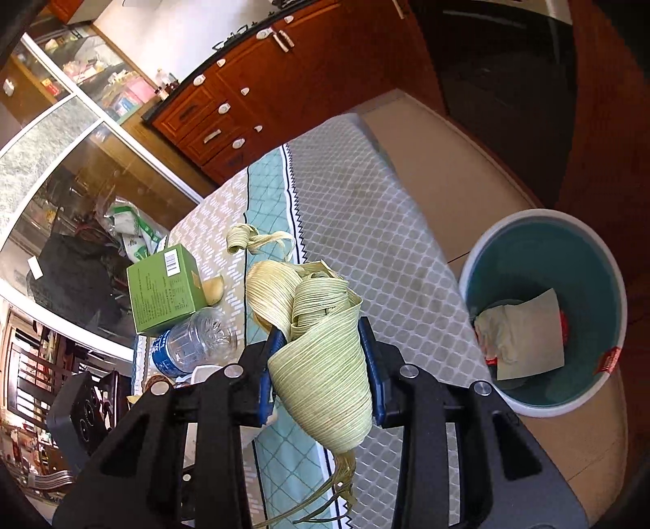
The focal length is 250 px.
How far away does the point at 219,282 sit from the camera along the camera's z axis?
0.324 meters

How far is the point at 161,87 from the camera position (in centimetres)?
107.1

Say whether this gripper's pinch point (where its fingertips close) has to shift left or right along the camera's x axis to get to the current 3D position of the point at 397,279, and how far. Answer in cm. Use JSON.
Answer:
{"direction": "right", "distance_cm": 6.7}

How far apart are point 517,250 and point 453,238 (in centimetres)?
46.8

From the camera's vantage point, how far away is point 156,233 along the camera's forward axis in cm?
102.5

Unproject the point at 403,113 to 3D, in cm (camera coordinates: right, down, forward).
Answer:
(42.7, -77.4, 108.8)

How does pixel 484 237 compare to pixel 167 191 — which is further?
pixel 167 191

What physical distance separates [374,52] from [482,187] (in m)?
0.892

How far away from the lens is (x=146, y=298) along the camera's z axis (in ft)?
0.845

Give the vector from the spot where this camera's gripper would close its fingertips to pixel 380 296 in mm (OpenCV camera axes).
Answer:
(52, -6, 90)

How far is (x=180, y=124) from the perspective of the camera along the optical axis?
105.4 cm

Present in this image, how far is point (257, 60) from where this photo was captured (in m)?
0.887

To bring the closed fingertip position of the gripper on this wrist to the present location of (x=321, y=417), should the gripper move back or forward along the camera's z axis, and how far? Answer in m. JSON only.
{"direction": "back", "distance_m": 0.056}

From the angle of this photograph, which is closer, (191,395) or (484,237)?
(191,395)

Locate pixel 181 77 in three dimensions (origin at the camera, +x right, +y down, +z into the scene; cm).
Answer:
(-96.6, -127.3, 116.9)

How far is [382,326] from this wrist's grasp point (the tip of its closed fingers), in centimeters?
9.2

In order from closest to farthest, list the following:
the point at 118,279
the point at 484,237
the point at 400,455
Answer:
the point at 400,455 < the point at 484,237 < the point at 118,279

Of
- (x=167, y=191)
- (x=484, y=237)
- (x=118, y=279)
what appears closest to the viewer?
(x=484, y=237)

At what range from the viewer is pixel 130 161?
84.6cm

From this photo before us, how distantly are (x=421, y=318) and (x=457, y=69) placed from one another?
79.3 centimetres

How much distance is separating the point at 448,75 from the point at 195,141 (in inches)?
50.45

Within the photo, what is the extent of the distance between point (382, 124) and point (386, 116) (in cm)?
8.3

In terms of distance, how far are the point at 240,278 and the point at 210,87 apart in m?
1.180

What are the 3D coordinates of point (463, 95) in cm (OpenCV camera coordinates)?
(47.1, -55.1, 58.9)

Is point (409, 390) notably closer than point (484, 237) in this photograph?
Yes

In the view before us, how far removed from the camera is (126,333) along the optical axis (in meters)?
1.330

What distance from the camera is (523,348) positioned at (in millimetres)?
297
